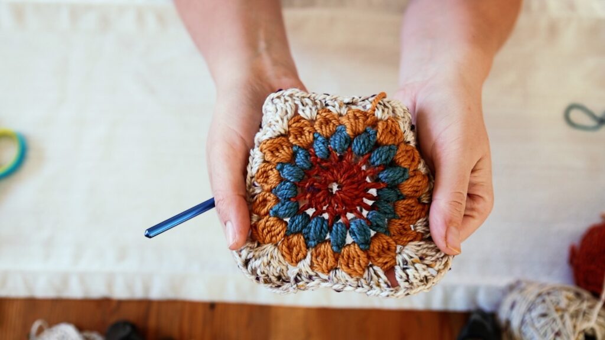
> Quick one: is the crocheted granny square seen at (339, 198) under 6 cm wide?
No.
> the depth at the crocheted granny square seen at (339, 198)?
0.404 m.
